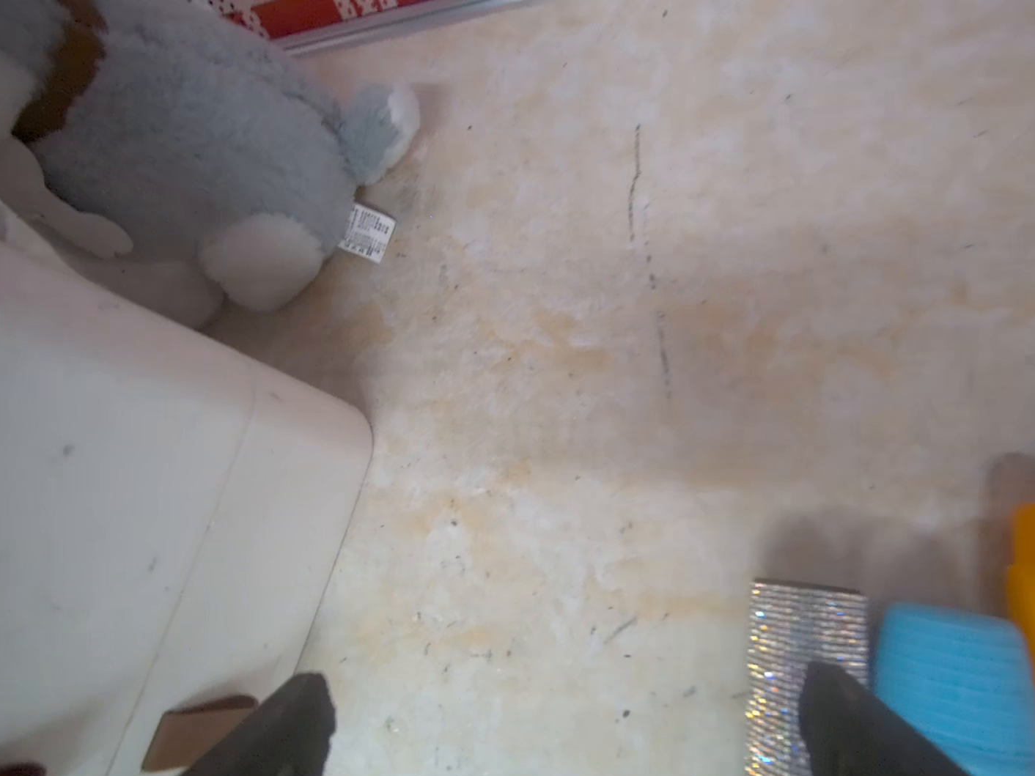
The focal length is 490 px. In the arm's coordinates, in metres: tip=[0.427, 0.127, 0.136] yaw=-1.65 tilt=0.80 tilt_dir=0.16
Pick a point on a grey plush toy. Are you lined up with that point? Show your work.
Grey plush toy: at (193, 152)
Where the gripper would land if lowered vertically: (630, 655)
Gap right in the picture ≈ -0.179 m
Gap up in the picture ≈ 0.200 m
Picture right, in the arm's axes = (cos(yaw), sin(yaw)) = (cos(-1.65), sin(-1.65)) = (-0.079, -0.997)
Picture up, in the arm's axes = (-sin(yaw), cos(yaw)) = (0.997, -0.079)
Move = gap right × picture right + gap up × picture up = -0.179 × (-0.079, -0.997) + 0.200 × (0.997, -0.079) = (0.214, 0.163) m
Goal = tip + move = (0.427, 0.127) + (0.214, 0.163) = (0.641, 0.290) m
Distance to move = √(0.214² + 0.163²) = 0.269 m
Lined up (within 0.02 m)? 0.269 ≥ 0.02, so no
